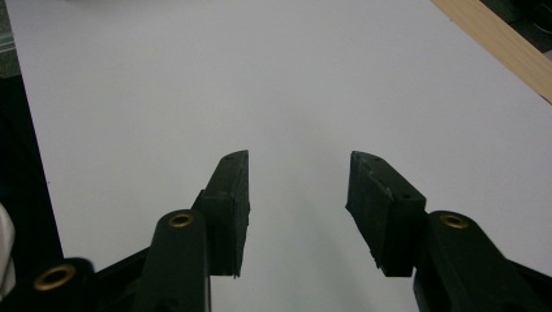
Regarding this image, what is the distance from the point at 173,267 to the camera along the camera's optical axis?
55 millimetres

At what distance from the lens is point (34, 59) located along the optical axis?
0.309m

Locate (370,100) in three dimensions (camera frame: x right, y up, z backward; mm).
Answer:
(103, 60, -307)

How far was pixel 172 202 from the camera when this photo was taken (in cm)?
24.7

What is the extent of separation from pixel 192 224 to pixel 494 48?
0.476 metres

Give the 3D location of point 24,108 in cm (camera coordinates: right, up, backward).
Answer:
(-30.3, 5.7, -33.8)

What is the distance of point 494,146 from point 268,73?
0.815 feet

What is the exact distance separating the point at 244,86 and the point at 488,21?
1.259ft

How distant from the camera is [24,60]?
307 millimetres

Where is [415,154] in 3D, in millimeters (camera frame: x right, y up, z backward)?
(140, 2, -281)

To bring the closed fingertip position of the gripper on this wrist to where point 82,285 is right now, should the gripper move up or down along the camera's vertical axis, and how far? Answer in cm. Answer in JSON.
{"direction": "down", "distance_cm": 1.9}

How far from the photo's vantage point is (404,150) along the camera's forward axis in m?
0.282

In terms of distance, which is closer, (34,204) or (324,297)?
(324,297)

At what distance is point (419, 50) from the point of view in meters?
0.345

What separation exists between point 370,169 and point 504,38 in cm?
45.9

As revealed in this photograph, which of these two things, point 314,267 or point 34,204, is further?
point 34,204

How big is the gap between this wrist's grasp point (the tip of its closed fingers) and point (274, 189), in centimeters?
14.7

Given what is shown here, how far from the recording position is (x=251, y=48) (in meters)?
0.331

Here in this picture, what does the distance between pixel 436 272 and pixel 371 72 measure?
0.976 feet

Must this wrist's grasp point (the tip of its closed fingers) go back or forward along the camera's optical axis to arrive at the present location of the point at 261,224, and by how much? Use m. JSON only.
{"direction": "forward", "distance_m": 0.130}

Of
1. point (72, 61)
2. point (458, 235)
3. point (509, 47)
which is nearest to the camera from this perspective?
point (458, 235)

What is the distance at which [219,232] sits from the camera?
7.5 cm

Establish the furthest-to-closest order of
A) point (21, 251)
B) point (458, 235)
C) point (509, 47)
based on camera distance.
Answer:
point (509, 47), point (21, 251), point (458, 235)

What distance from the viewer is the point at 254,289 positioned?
221mm

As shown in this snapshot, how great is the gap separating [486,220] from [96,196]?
1.143ft

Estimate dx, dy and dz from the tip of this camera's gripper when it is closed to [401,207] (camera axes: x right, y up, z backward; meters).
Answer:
(0.023, -0.007, 0.040)
